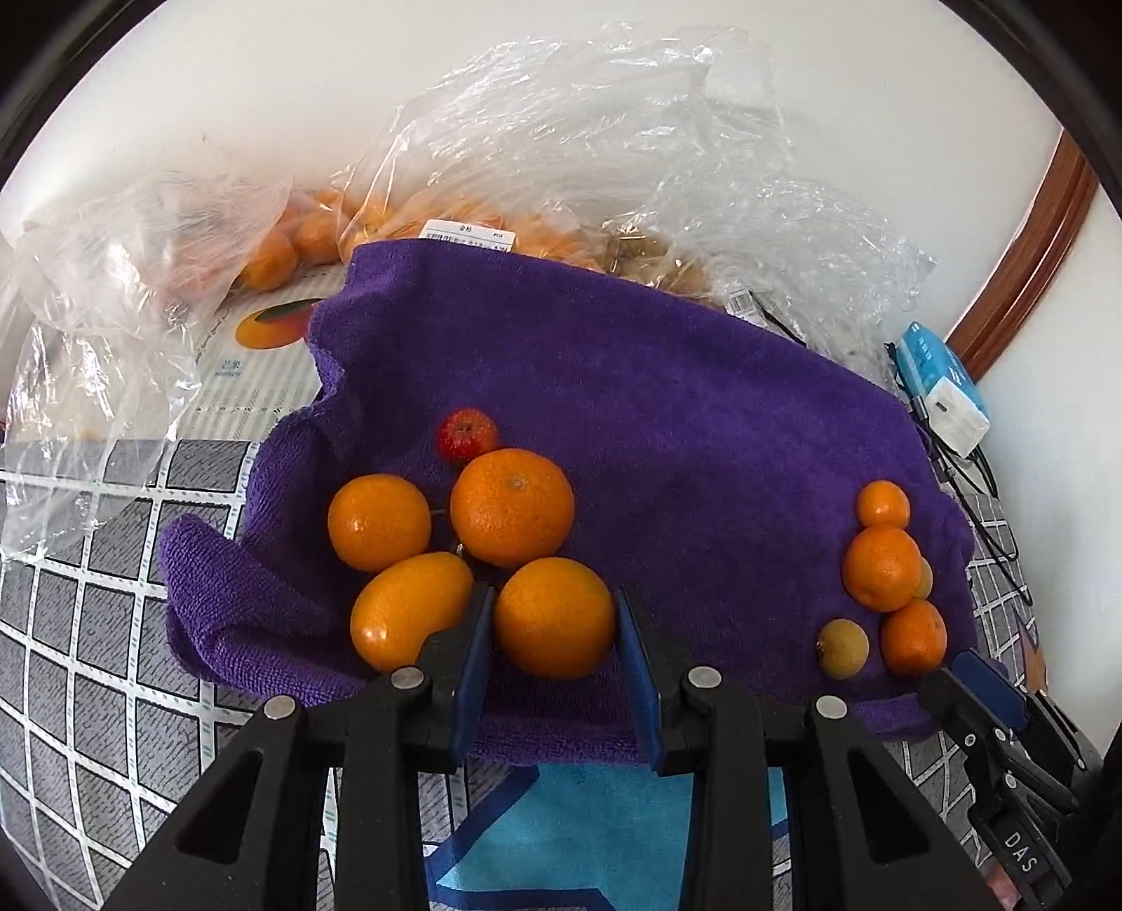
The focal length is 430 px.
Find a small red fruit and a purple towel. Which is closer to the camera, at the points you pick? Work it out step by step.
Small red fruit: pixel (465, 434), depth ≈ 14.7 cm
Purple towel: pixel (714, 450), depth ≈ 19.6 cm
Compare the depths: 14.7 < 19.6
Answer: small red fruit
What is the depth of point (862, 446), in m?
0.23
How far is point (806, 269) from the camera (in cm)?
26.1
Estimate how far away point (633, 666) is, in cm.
8.8
